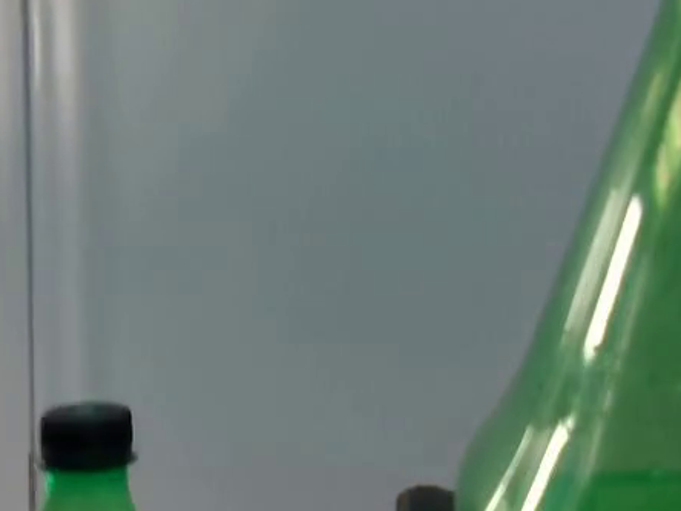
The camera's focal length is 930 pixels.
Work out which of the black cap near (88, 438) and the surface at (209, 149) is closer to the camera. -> the black cap near (88, 438)
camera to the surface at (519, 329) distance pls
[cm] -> 40.1 cm
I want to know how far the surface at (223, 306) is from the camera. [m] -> 0.493 m
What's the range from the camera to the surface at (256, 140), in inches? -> 18.7 in
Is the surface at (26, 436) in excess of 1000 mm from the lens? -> no
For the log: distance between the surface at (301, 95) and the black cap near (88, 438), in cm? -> 22.4 cm
